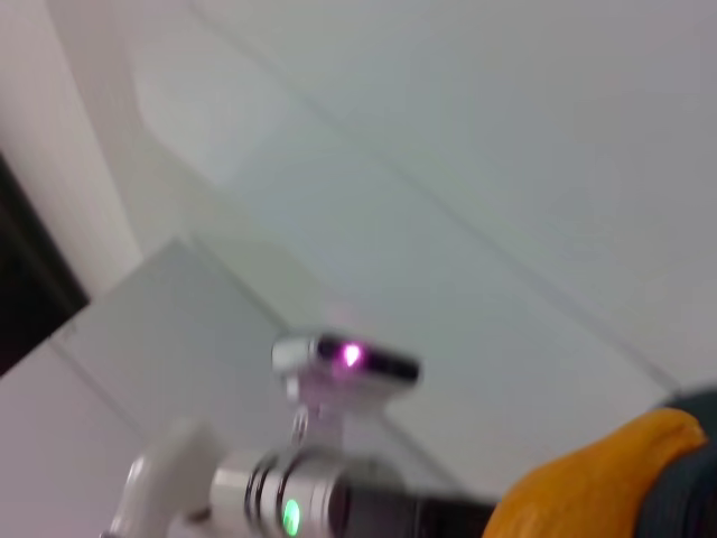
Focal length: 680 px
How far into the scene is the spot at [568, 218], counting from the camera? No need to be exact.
about 55 centimeters
